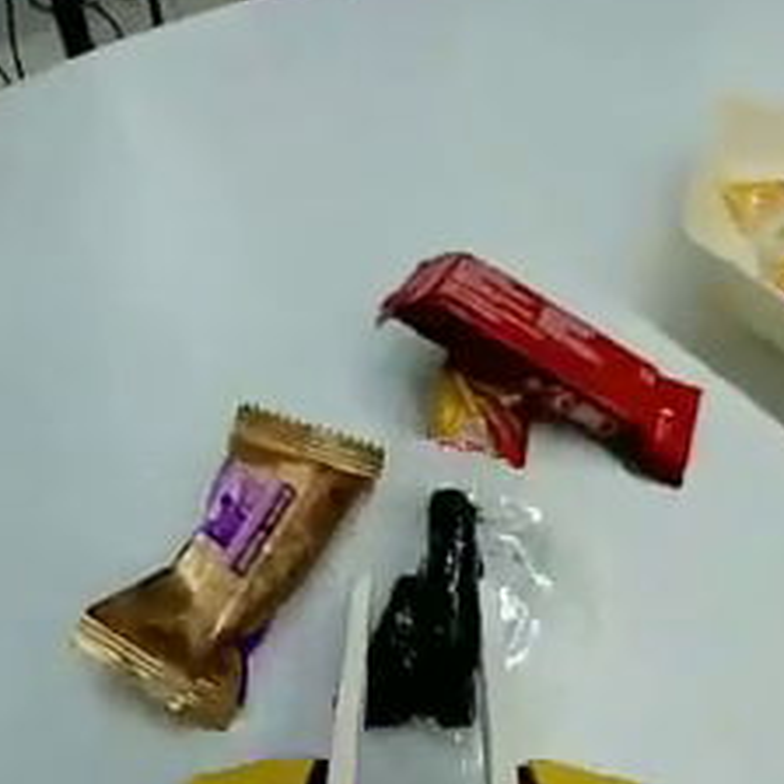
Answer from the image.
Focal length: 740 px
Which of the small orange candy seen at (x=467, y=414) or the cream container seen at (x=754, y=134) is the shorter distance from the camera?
the small orange candy
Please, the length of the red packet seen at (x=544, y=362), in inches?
3.6 inches
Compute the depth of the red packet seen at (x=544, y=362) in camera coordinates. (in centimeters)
19.4 centimeters
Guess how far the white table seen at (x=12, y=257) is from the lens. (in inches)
11.8 inches
